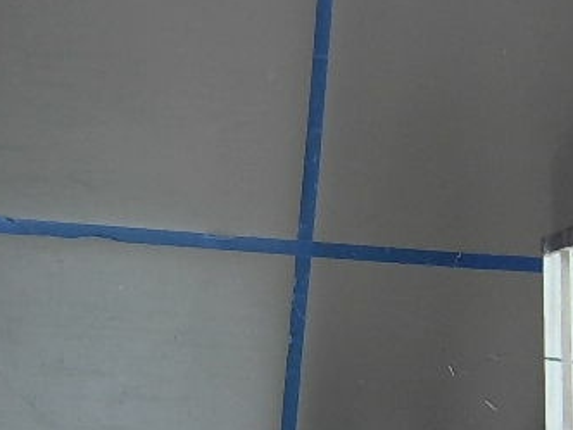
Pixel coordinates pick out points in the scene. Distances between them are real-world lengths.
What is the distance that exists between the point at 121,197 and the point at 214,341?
111 mm

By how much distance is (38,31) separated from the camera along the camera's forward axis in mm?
521

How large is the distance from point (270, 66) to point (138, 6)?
0.305 feet

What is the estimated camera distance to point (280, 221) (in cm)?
51.9

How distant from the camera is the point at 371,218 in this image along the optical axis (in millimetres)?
520

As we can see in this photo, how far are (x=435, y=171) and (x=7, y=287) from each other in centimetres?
28.8

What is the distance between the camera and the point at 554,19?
1.732 feet

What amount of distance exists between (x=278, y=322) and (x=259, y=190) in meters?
0.09

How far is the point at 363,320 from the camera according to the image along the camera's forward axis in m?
0.52

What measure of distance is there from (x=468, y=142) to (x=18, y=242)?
0.30 meters

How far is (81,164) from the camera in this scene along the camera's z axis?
0.52m

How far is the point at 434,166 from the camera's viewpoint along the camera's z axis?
1.713 ft

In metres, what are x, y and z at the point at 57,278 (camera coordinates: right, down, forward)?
(-0.149, 0.042, 0.515)

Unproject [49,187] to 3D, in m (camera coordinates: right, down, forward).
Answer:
(-0.154, -0.018, 0.517)

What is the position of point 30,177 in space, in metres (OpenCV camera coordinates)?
(-0.166, -0.024, 0.516)

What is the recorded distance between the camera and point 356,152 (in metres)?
0.52

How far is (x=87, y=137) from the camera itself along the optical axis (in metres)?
0.52

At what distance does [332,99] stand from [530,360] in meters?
0.21
